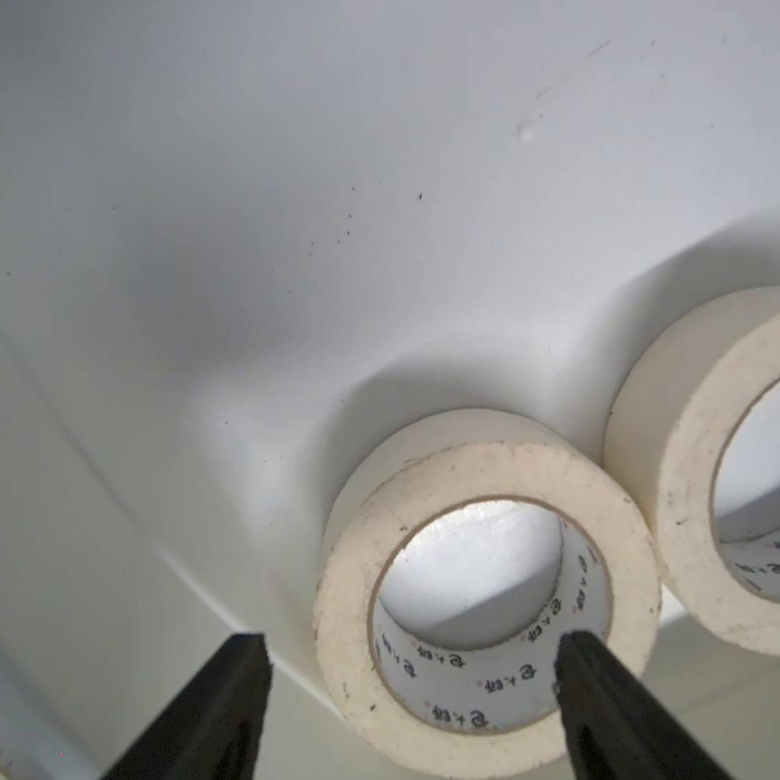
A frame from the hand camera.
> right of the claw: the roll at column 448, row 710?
Yes
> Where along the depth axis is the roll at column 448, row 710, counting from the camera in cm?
Somewhere near 16.6 centimetres.
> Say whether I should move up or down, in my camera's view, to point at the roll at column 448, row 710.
Nudge it down.
